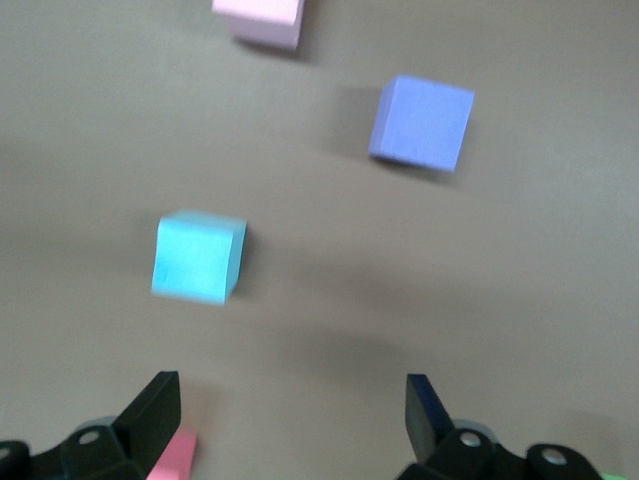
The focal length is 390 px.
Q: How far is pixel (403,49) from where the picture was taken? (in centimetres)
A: 34.1
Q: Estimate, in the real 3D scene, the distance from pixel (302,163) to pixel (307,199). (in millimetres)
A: 34
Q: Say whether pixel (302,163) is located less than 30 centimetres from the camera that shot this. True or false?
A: false
